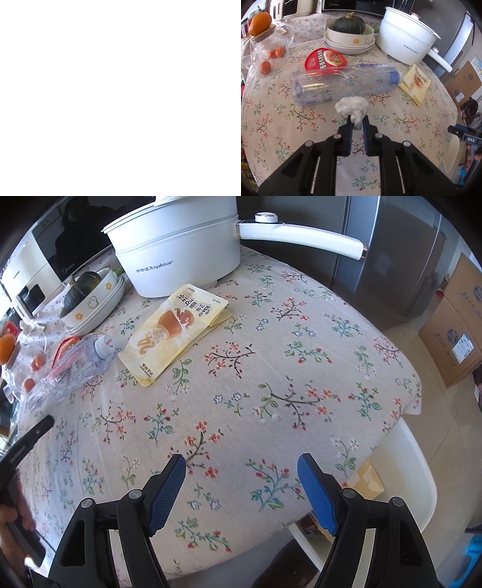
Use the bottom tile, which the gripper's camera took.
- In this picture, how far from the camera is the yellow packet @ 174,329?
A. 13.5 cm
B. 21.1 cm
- B
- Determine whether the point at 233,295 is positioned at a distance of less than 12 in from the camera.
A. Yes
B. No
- A
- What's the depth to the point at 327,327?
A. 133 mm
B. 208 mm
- B
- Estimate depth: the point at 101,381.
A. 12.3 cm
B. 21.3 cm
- B
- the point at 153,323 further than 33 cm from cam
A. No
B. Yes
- A
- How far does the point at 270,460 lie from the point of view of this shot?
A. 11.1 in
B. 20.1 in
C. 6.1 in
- C
